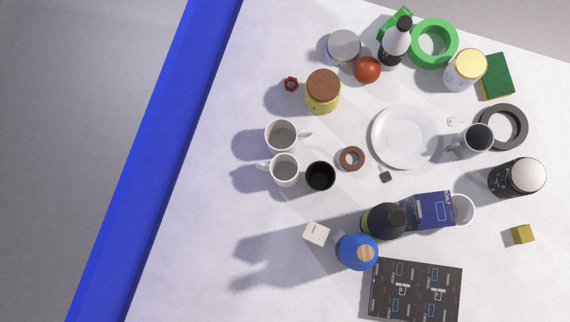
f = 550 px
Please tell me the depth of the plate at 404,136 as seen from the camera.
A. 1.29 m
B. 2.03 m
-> A
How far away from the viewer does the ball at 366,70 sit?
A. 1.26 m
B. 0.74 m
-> A
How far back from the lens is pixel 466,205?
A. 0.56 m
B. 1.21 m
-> B
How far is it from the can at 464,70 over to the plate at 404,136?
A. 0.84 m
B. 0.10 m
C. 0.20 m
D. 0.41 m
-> C
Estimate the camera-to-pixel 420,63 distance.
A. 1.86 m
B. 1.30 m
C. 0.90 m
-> B
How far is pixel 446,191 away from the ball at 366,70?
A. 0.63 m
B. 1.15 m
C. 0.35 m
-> C
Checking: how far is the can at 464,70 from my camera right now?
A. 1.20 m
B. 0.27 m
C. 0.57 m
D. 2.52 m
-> A
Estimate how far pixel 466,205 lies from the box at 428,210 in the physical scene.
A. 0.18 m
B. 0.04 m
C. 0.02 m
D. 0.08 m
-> A
